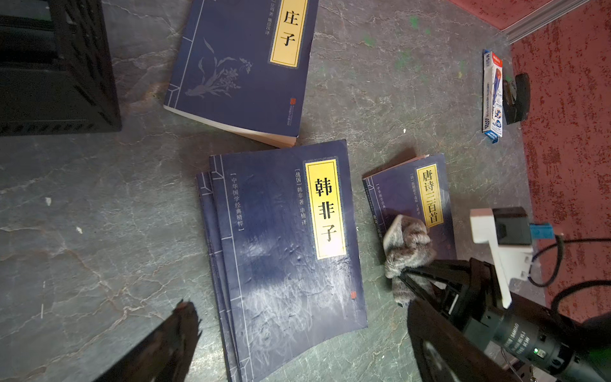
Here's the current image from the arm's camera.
Can you tell if the point at (330, 175) is more than 36 centimeters away from the camera?
=> no
Can you tell if the point at (183, 150) is more than 40 centimeters away from the camera?
=> no
Can you tell if the point at (114, 203) is more than 13 centimeters away from the camera?
=> yes
Can you tell if the point at (117, 236) is more than 38 centimeters away from the camera?
=> no
Can you tell if the point at (92, 42) is more than 40 centimeters away from the camera?
=> no
Can you tell if the point at (255, 244) is more than 9 centimeters away from the camera?
=> yes
